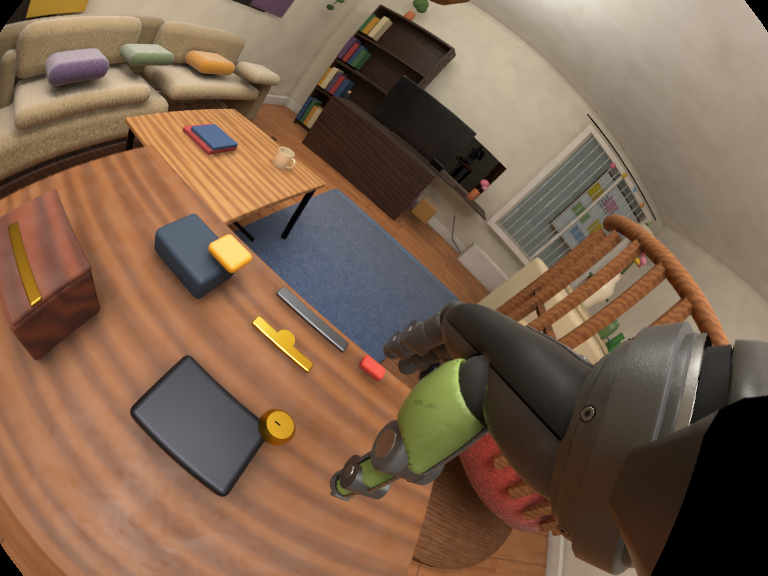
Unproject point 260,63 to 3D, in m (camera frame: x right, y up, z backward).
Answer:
(-1.509, 2.743, -2.379)

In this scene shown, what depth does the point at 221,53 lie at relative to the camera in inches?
61.95

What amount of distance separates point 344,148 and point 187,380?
2.99 m

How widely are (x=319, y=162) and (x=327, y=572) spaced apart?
10.435ft

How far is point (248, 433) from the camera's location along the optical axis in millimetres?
258

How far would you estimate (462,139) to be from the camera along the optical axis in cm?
267.2

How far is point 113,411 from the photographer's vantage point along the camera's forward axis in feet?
0.62

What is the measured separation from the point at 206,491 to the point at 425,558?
1292 mm

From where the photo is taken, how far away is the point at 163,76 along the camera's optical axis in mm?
1151

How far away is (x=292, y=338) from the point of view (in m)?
0.43

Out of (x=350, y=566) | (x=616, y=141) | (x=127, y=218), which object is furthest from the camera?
(x=616, y=141)

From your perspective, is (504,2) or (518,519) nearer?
(518,519)

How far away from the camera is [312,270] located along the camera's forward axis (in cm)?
170.9

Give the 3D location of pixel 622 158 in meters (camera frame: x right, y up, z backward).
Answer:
(3.153, 1.712, -2.430)

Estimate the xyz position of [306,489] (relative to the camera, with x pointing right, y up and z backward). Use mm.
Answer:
(-103, -268, -293)

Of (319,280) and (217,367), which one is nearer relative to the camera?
(217,367)

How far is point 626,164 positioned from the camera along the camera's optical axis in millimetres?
2441

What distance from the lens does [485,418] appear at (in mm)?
73

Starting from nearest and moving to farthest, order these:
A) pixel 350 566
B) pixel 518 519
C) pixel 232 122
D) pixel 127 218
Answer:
pixel 350 566 → pixel 127 218 → pixel 518 519 → pixel 232 122

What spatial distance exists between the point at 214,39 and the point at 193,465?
2.88 metres

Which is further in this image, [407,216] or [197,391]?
[407,216]

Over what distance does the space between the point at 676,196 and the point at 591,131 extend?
1.31 m

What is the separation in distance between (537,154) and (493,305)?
88.82 inches
